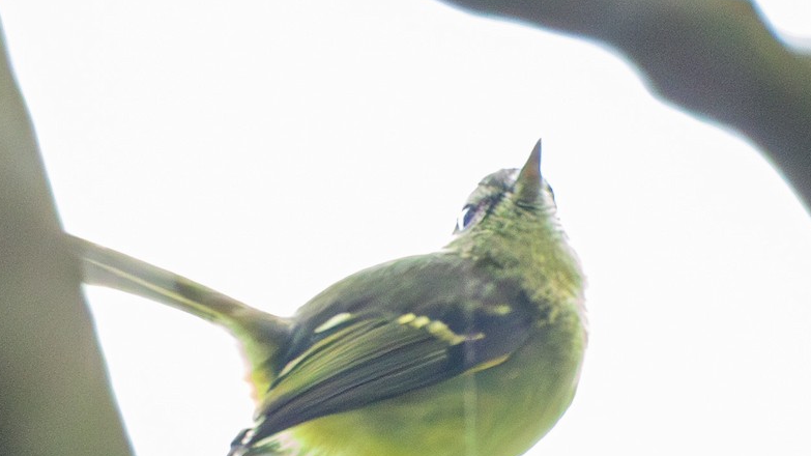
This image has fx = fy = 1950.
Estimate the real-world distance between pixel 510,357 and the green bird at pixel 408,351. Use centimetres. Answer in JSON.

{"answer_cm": 1.9}

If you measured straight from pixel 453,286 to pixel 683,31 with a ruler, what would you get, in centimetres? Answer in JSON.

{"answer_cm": 21.4}

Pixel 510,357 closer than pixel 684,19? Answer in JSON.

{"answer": false}

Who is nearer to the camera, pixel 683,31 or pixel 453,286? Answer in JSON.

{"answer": "pixel 683,31"}

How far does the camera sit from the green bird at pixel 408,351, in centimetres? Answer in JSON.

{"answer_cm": 37.3}

